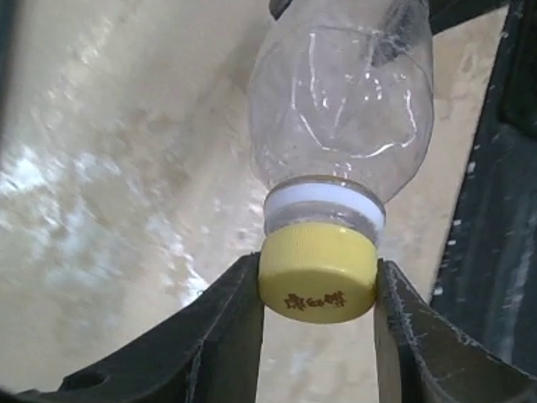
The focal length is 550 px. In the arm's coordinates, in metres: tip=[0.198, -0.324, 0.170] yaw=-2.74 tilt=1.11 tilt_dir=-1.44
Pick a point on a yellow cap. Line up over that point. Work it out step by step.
Yellow cap: pixel (318, 266)
Where the gripper would land: (317, 266)
Offset right in the picture ≈ -0.012 m
Offset up in the picture ≈ -0.002 m
Picture right, in the arm's axes = (cos(yaw), sin(yaw)) = (cos(-2.74), sin(-2.74)) = (-0.920, -0.391)
Picture up, in the arm's axes = (-sin(yaw), cos(yaw)) = (0.391, -0.920)
Move = offset right × picture right + offset up × picture up = -0.012 × (-0.920, -0.391) + (-0.002) × (0.391, -0.920) = (0.010, 0.007) m
Goal = tip + move = (0.198, -0.324) + (0.010, 0.007) = (0.208, -0.317) m
Length of the move = √(0.010² + 0.007²) = 0.012 m
Lined up to begin with (within 0.02 m)? 0.012 < 0.02, so yes
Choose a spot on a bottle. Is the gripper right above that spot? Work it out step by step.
Bottle: pixel (340, 91)
Where the gripper would land: (317, 266)
Offset right in the picture ≈ -0.001 m
Offset up in the picture ≈ 0.045 m
Picture right, in the arm's axes = (cos(yaw), sin(yaw)) = (cos(-2.74), sin(-2.74)) = (-0.920, -0.391)
Picture up, in the arm's axes = (-sin(yaw), cos(yaw)) = (0.391, -0.920)
Move = offset right × picture right + offset up × picture up = -0.001 × (-0.920, -0.391) + 0.045 × (0.391, -0.920) = (0.019, -0.041) m
Goal = tip + move = (0.198, -0.324) + (0.019, -0.041) = (0.217, -0.365) m
Length of the move = √(0.019² + (-0.041)²) = 0.045 m
Lined up (within 0.02 m)? 0.045 ≥ 0.02, so no
